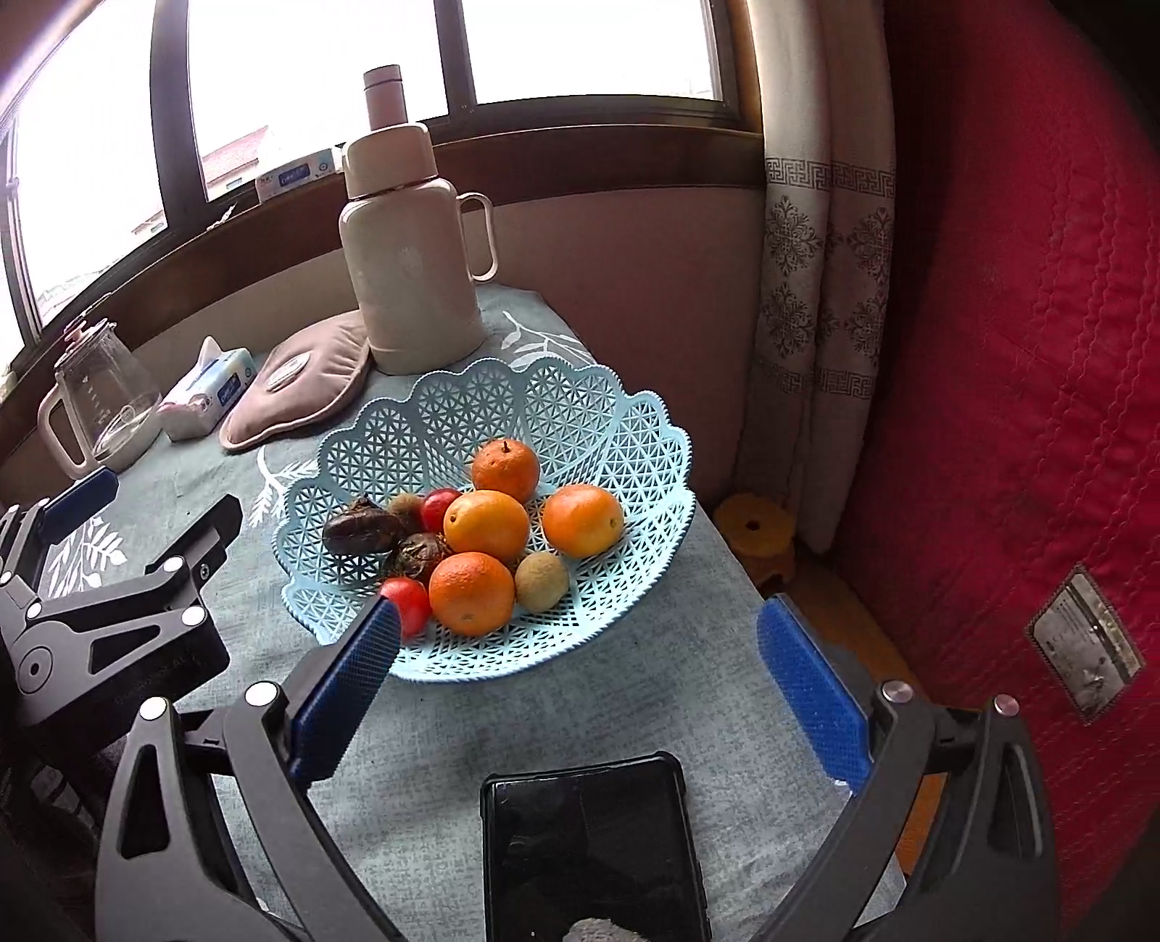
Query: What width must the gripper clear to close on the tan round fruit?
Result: around 2.5 cm
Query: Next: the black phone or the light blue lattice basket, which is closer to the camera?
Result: the black phone
